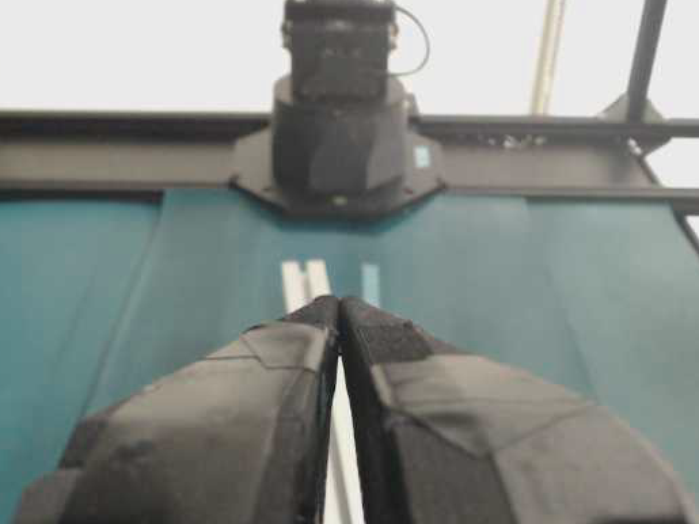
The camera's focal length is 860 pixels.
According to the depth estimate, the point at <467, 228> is 0.772 m from the camera.
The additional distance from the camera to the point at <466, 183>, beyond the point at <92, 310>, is 0.191 m.
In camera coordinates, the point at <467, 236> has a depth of 0.760 m.
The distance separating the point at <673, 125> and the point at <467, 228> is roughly 0.348 m.
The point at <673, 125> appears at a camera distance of 0.969 m.
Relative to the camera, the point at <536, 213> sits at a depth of 0.805 m.
